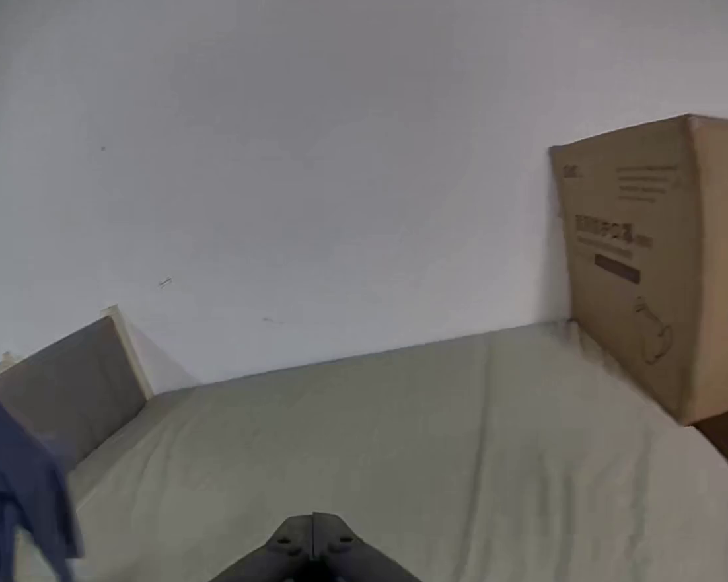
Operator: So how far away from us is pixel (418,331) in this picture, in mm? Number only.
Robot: 1129
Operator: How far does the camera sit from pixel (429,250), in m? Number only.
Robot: 1.075
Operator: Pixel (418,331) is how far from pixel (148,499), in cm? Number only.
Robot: 86.1
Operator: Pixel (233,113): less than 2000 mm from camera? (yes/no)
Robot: yes
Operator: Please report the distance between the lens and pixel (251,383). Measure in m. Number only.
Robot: 1.127
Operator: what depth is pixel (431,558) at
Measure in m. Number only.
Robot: 0.385
